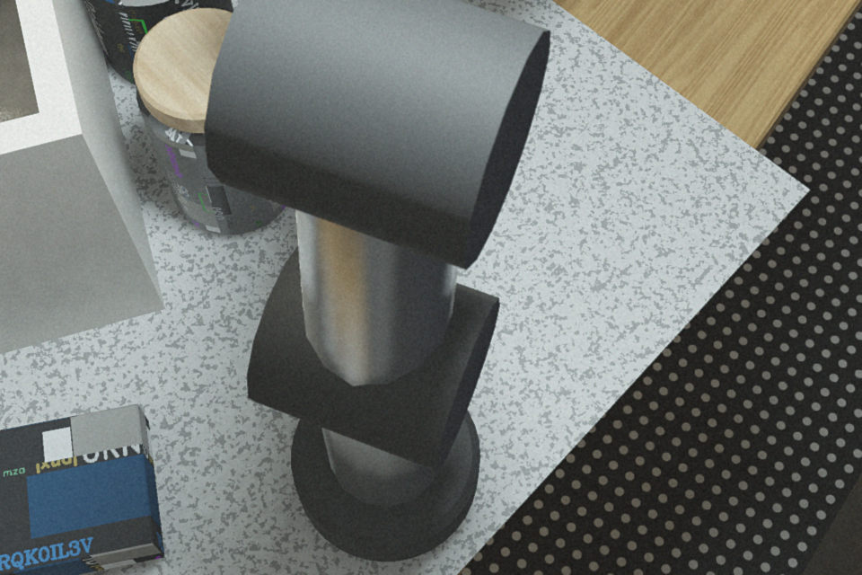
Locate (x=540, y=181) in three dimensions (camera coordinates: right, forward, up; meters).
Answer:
(0.059, 0.664, 0.057)

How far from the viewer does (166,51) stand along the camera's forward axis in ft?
1.833

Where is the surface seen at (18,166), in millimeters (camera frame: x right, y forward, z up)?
(-162, 483, 47)

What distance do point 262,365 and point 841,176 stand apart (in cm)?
139.0

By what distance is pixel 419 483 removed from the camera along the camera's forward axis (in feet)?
1.775

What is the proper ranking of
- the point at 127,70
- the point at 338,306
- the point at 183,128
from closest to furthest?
the point at 338,306 → the point at 183,128 → the point at 127,70

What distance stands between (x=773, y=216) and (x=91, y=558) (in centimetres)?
38.4

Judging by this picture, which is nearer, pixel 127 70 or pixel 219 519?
pixel 219 519

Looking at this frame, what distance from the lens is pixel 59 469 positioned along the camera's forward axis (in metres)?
0.568

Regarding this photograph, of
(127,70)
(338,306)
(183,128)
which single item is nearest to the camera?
(338,306)

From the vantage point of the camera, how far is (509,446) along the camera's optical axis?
1.976 feet

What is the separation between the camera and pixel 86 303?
1.969ft

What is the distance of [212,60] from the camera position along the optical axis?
557 mm

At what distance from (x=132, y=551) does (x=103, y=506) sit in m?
0.024

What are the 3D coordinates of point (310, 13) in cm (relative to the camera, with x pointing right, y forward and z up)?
(-3.0, 30.4, 6.8)

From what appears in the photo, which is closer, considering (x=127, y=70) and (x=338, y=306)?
(x=338, y=306)

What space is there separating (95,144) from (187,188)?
91 mm

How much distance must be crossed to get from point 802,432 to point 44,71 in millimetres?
1220

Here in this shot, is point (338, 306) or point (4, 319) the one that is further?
point (4, 319)

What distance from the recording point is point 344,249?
34.8cm

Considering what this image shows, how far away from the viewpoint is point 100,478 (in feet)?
1.857

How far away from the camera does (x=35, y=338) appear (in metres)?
0.616

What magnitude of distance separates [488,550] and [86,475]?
93.9 centimetres
